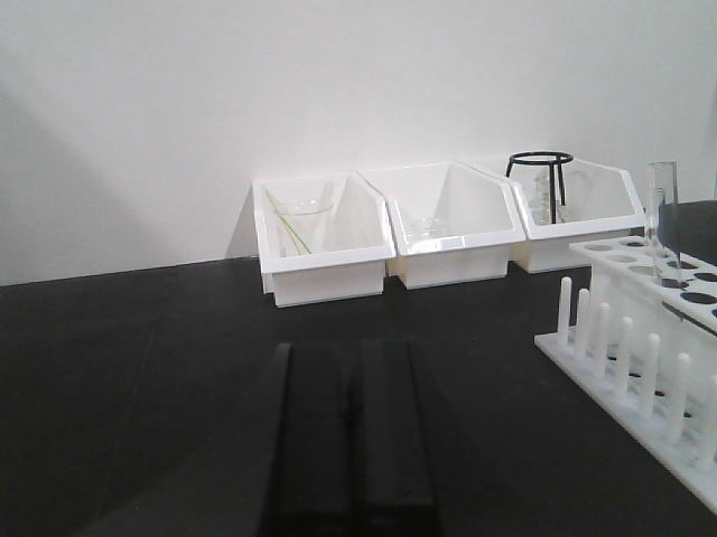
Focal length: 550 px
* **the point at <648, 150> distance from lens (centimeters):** 91.4
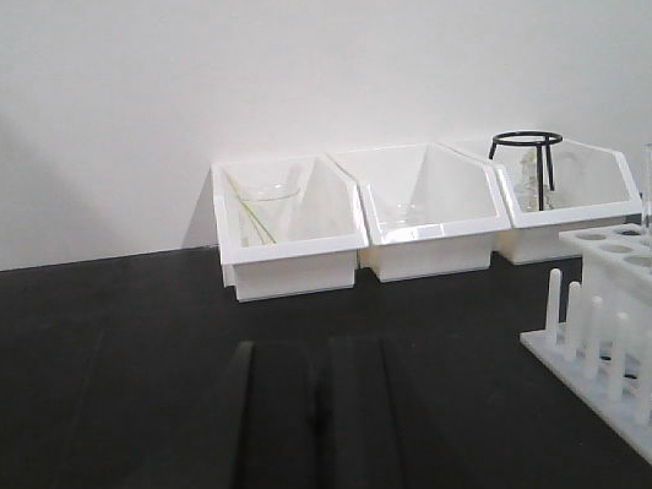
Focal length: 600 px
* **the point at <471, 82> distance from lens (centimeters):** 84.3
